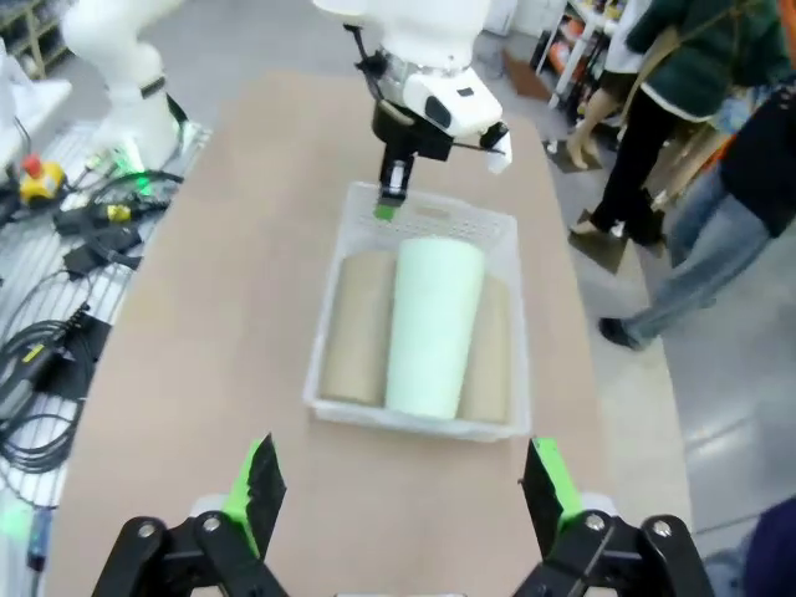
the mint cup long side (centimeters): 15.2
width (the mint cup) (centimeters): 7.0
